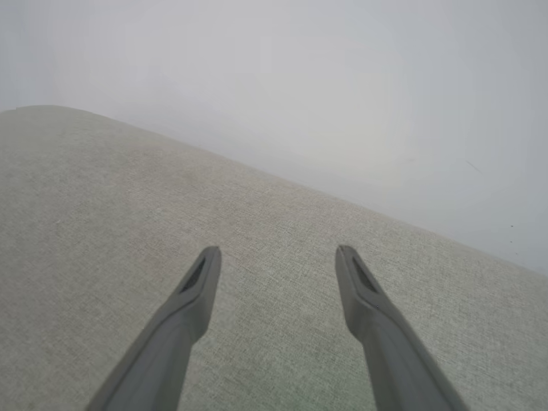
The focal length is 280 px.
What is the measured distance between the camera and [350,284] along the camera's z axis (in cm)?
8.7

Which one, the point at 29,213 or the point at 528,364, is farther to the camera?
the point at 29,213

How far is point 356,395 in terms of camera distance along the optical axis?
0.524 feet

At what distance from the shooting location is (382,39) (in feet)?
1.068

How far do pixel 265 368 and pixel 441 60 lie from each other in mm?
352

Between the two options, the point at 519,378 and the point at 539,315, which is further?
the point at 539,315

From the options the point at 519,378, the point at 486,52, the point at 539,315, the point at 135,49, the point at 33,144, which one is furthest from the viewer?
the point at 135,49

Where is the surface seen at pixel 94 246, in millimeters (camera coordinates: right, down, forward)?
(-145, 34, 226)

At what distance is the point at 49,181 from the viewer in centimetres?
29.2

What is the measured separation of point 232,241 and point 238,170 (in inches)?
4.99

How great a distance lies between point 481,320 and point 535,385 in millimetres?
47

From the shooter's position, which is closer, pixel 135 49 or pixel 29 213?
pixel 29 213

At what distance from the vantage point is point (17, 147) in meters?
0.348

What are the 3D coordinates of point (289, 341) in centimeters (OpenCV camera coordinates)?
(1.0, 8.6, 18.0)

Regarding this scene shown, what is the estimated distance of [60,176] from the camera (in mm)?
298

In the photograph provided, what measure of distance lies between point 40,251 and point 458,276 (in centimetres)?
34.6

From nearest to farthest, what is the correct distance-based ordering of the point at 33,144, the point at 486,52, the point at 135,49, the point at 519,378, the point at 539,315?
the point at 519,378 → the point at 539,315 → the point at 486,52 → the point at 33,144 → the point at 135,49

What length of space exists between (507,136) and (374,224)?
200mm

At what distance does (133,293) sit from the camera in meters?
0.197

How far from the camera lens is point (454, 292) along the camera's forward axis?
226 millimetres

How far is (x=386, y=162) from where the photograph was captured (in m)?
0.406

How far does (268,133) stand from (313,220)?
228 millimetres

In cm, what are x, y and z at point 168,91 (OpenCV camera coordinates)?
(-18.7, -20.1, 49.8)
